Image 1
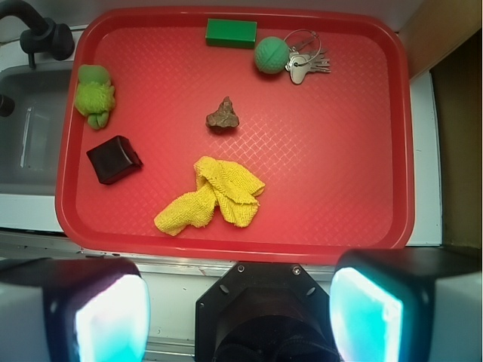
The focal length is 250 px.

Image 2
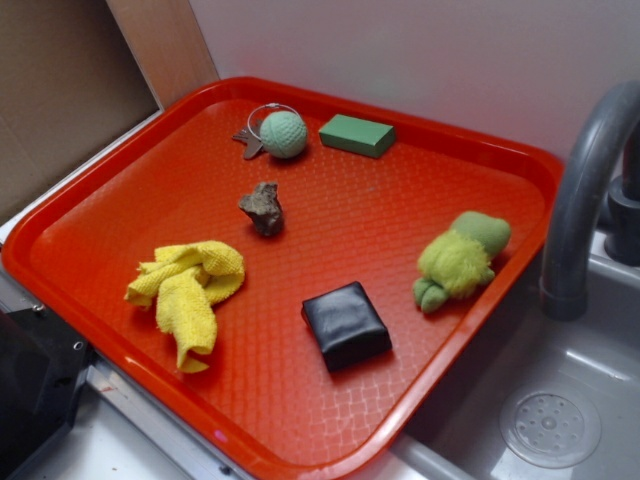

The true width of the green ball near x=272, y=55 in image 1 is 4 cm.
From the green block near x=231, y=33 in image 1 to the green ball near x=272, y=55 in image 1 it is 6 cm.
